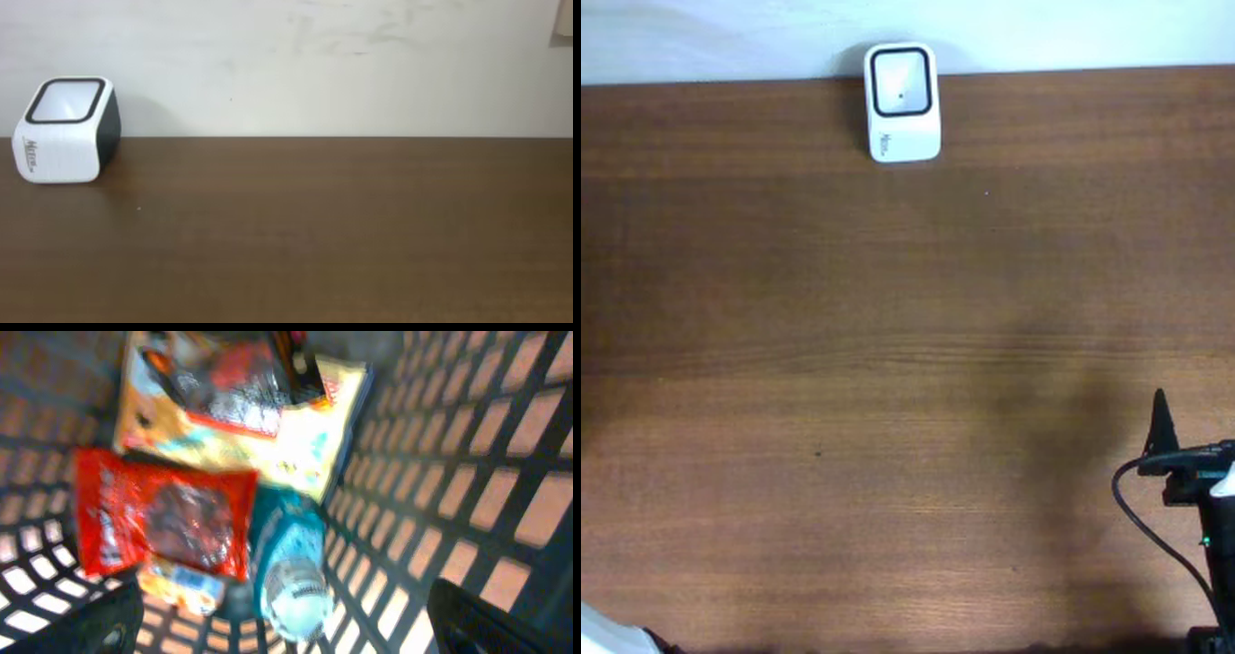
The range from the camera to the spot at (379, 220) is 444 mm.
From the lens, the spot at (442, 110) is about 614 mm away.
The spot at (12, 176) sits 546 mm from the camera.
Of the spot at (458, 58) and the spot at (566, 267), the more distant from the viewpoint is the spot at (458, 58).
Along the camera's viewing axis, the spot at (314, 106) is 616 mm out.
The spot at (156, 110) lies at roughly 627 mm from the camera.
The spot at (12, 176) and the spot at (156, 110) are 188 mm apart.
